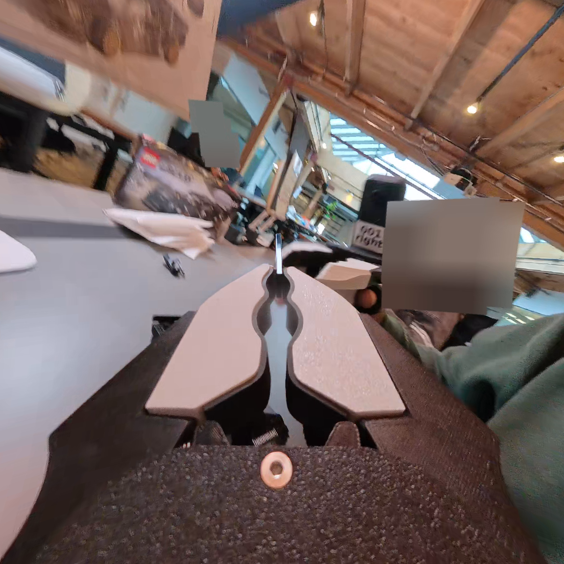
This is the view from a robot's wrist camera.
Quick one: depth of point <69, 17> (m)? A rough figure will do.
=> I'd estimate 0.17 meters.
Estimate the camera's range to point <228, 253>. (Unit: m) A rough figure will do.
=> Around 0.74 meters.
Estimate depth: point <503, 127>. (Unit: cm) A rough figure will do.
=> 372 centimeters or so.
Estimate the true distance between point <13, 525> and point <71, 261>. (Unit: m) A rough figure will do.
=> Roughly 0.26 meters.
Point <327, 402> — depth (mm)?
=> Around 64 millimeters.
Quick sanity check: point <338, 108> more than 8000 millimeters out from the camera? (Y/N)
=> N
